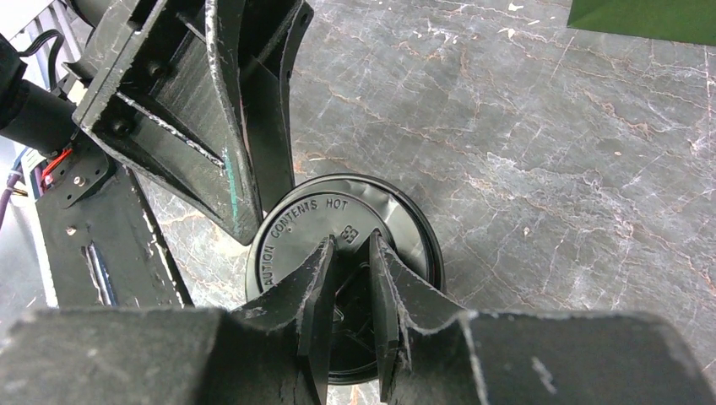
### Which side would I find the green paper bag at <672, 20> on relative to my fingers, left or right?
Right.

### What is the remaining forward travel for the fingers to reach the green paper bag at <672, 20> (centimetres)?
15.2 cm.

